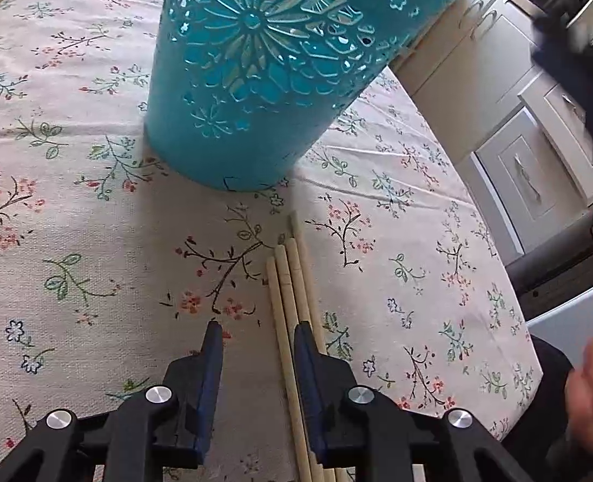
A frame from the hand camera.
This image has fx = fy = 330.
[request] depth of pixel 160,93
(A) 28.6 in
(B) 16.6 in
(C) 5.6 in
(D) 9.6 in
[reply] C
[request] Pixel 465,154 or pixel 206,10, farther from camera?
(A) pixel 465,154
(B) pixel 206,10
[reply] A
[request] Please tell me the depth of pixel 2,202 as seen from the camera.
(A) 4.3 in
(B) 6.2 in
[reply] A
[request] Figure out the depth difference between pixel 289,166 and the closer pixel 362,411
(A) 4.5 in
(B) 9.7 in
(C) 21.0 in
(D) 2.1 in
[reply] A
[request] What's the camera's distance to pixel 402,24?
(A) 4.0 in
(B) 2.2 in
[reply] A
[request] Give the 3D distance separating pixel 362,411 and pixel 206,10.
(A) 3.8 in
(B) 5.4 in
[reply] B
